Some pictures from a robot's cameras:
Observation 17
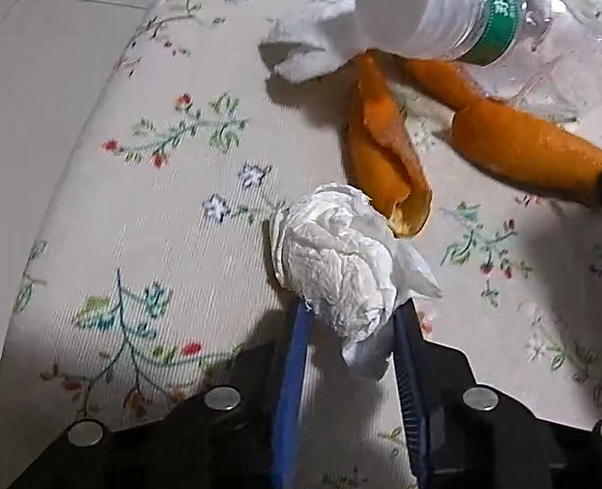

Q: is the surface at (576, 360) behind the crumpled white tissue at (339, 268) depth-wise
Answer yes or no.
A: Yes.
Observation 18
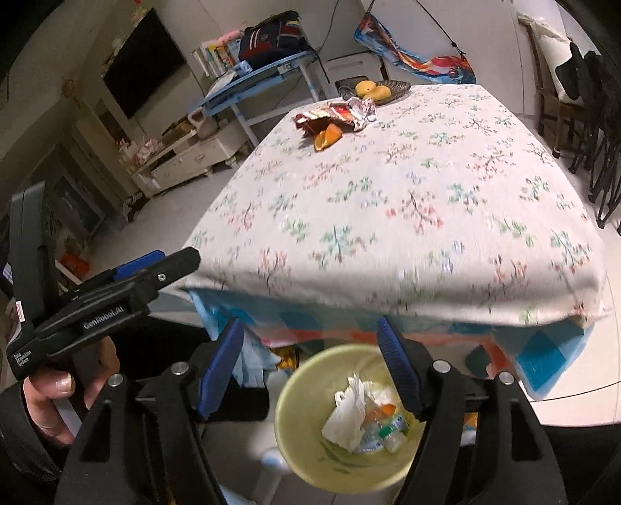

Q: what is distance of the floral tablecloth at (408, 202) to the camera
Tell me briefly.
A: It's 200 mm away.
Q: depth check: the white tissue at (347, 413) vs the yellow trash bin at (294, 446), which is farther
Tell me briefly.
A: The white tissue is further away.
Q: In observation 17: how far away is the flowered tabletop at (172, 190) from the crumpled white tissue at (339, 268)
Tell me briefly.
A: Best guess: 61 mm.
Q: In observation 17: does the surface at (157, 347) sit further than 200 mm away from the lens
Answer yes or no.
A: No.
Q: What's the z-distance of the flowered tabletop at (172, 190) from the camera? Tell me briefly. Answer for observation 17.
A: It's roughly 144 mm from the lens.
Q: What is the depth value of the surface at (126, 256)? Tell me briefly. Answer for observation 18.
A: It's roughly 1680 mm from the lens.
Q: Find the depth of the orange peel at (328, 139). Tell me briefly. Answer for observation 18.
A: It's about 323 mm away.
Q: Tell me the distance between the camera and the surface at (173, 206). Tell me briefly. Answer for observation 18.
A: Looks like 1749 mm.
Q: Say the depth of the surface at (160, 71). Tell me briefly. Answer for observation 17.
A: The camera is 165 mm from the surface at (160, 71).
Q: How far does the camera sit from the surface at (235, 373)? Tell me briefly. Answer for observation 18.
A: About 369 mm.
